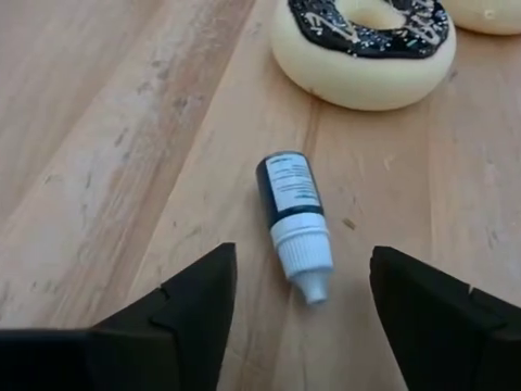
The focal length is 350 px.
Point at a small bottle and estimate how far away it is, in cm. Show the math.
Pixel: (291, 200)
Endpoints: (277, 153), (320, 302)
Apparent size = √((320 − 277)² + (302 − 153)²) = 155 px
Physical size ≈ 4.8 cm
Depth = focal length × physical size / apparent size = 350 × 4.8 / 155 = 10.8 cm
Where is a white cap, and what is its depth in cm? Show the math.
Pixel: (299, 232)
Endpoints: (295, 215), (318, 302)
Apparent size = √((318 − 295)² + (302 − 215)²) = 90 px
Physical size ≈ 2.6 cm
Depth = focal length × physical size / apparent size = 350 × 2.6 / 90 = 10.1 cm
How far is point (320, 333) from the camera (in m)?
0.105
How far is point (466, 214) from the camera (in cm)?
13.2
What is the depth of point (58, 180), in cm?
12.4
